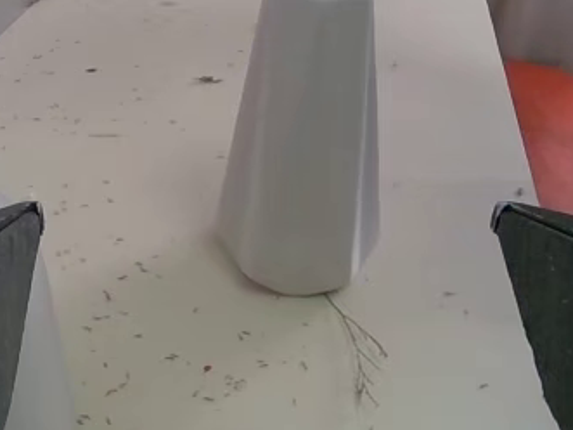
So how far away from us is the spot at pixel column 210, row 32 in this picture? roughly 20.9 in
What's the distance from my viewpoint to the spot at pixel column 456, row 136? roughly 17.1 in
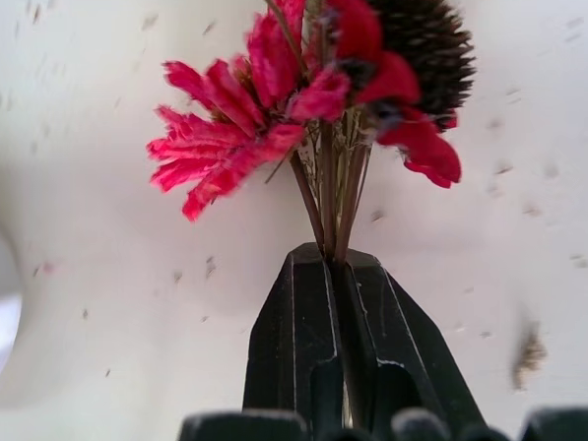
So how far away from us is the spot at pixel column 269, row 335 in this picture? roughly 2.6 in
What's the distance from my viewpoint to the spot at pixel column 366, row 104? roughly 3.0 in
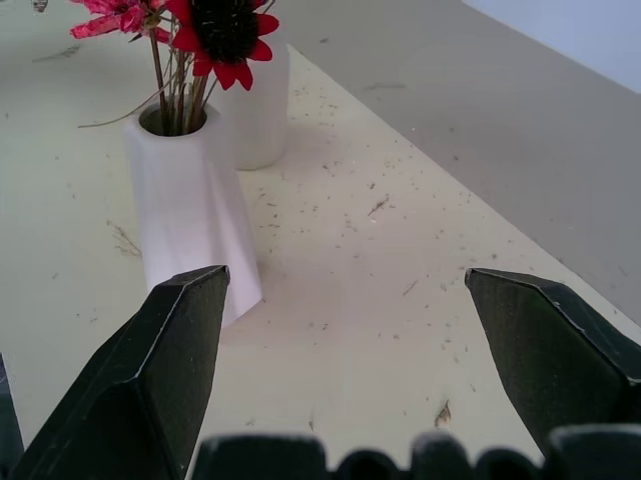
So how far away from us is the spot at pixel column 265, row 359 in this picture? roughly 10.4 in
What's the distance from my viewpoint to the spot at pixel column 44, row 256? roughly 11.4 in
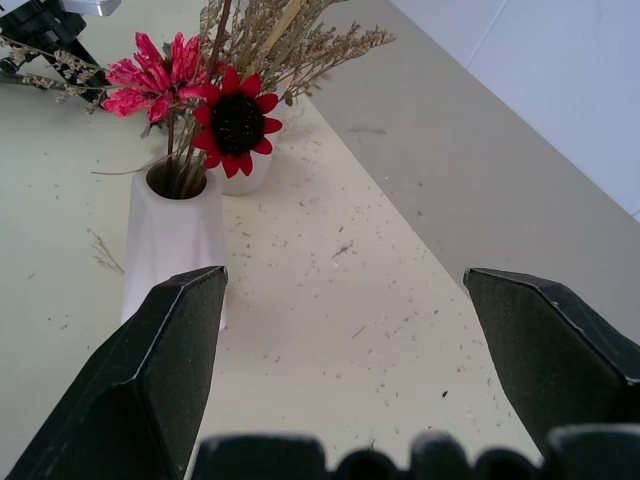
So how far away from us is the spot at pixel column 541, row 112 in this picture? roughly 25.3 in
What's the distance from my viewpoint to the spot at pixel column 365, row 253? roughly 16.3 in
